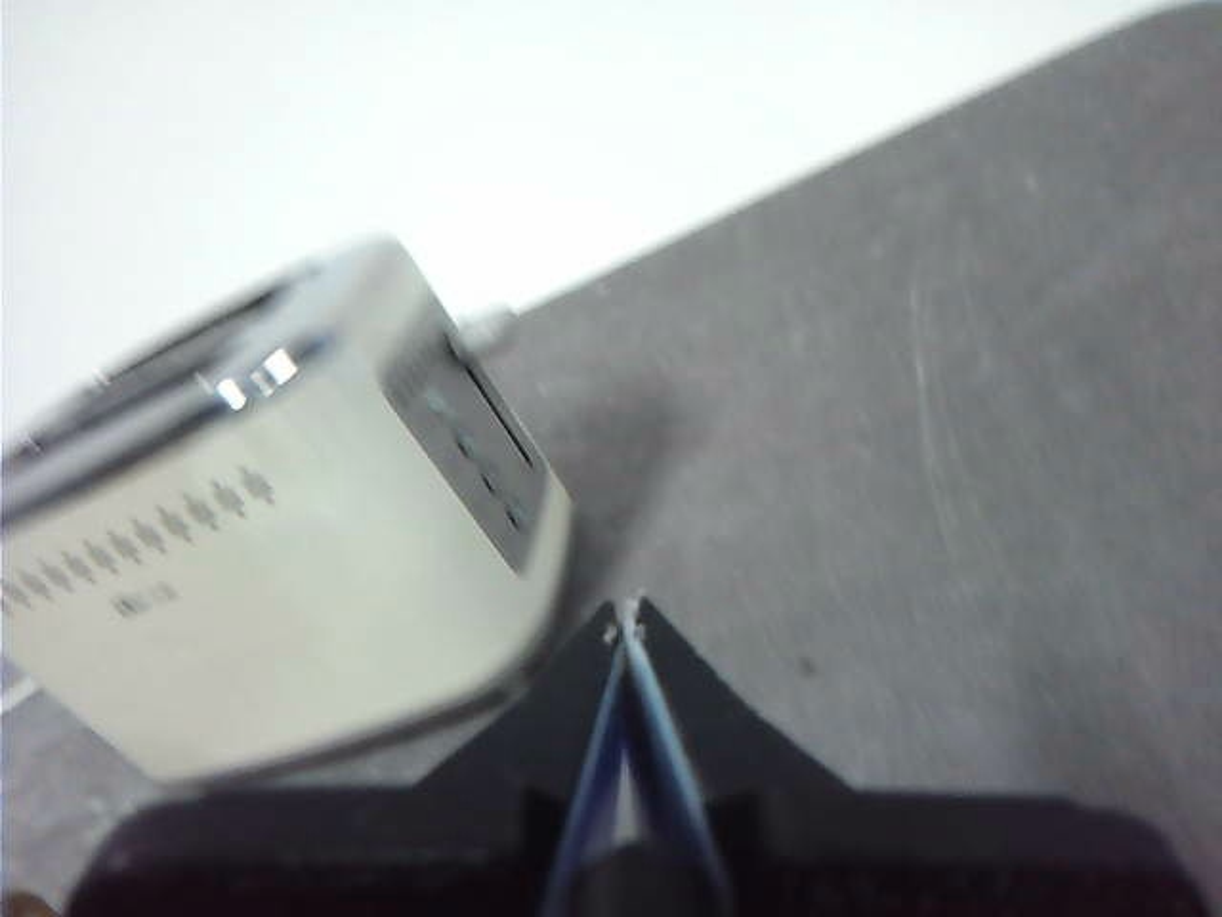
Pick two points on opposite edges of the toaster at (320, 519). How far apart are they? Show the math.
Physical size ≈ 24.9 cm
Edges: (36, 680), (510, 412)
Size in the image = √((510 − 36)² + (680 − 412)²) = 545 px
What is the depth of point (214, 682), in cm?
38.5
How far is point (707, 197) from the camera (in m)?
0.771
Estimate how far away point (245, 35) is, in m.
0.712
